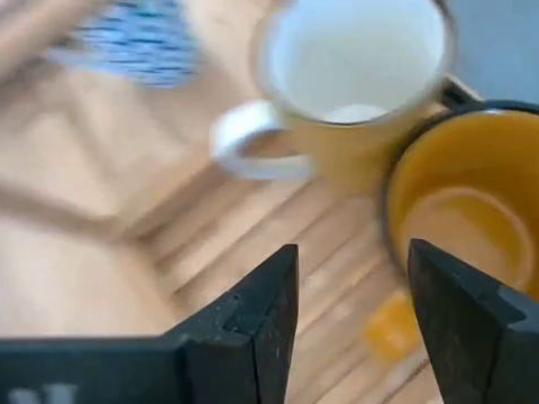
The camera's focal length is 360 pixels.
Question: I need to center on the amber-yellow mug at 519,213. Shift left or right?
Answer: Easy: right.

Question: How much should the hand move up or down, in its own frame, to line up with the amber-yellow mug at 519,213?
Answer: It's 1.0 inches down in the gripper's frame.

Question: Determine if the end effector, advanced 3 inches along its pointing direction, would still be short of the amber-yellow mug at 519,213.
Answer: yes

